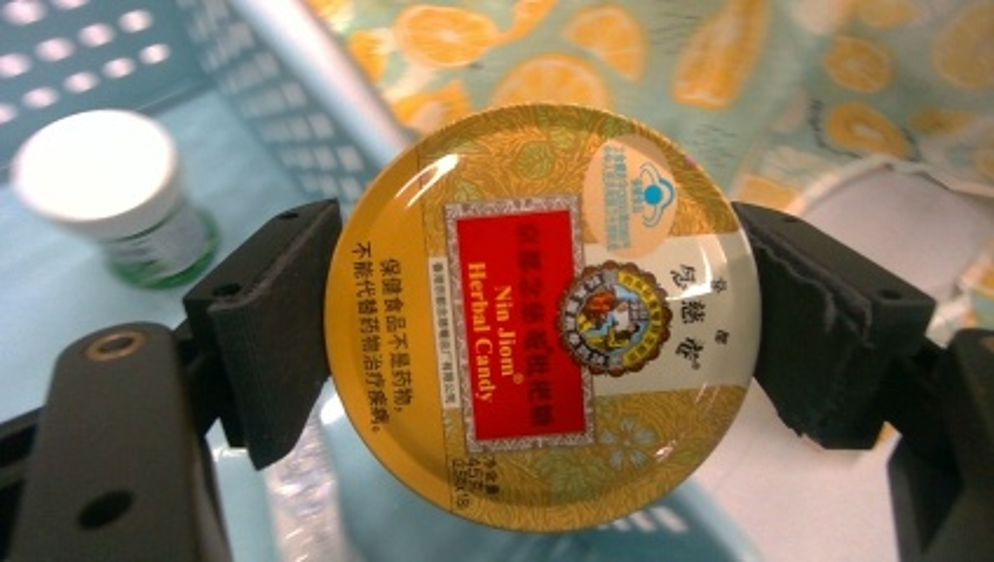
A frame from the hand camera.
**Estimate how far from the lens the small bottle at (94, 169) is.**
Approximately 151 millimeters.

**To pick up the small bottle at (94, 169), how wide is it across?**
39 millimeters

